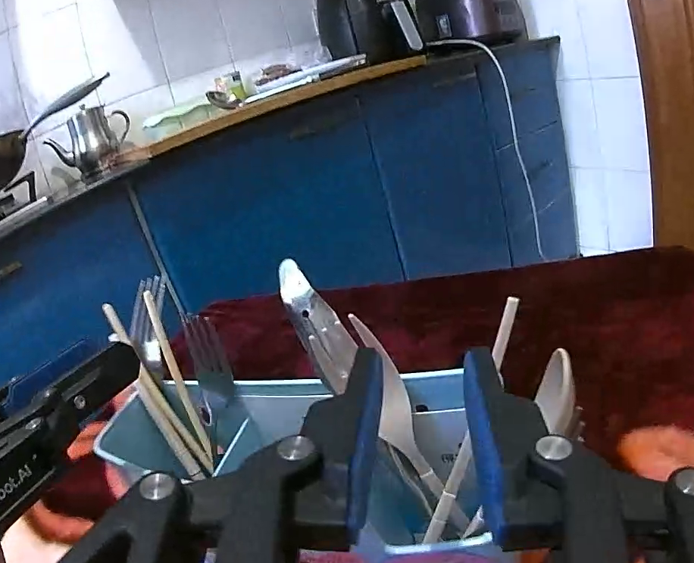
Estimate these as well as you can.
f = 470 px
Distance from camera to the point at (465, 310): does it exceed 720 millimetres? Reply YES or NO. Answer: NO.
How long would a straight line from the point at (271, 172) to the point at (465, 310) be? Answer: 503 millimetres.
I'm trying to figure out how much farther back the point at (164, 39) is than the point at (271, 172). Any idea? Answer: 258 millimetres.
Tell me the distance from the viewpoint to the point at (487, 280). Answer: 434 millimetres.
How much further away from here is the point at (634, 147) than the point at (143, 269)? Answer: 463 millimetres.
